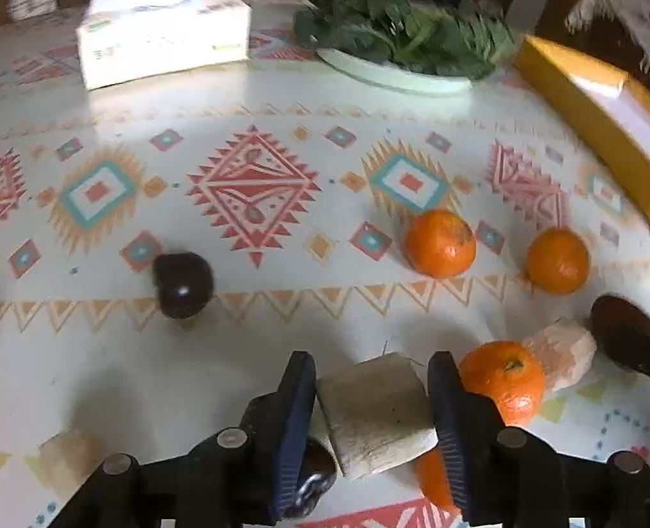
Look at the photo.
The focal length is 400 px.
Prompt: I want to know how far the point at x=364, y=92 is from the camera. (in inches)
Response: 11.4

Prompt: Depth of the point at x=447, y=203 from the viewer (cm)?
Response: 22.1

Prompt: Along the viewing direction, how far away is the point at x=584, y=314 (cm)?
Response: 18.3

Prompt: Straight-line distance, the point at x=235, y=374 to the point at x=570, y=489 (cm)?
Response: 12.1

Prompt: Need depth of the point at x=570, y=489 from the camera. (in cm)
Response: 5.8

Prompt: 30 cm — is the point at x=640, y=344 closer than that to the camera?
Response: yes

